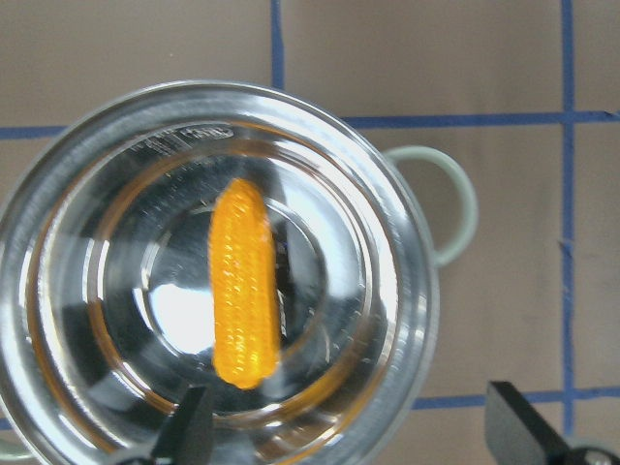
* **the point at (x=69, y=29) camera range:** 35.5 cm
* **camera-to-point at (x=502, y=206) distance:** 37.2 cm
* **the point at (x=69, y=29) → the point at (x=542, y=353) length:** 47.0 cm
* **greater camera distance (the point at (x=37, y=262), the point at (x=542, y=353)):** The point at (x=542, y=353)
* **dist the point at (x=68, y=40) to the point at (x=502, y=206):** 37.7 cm
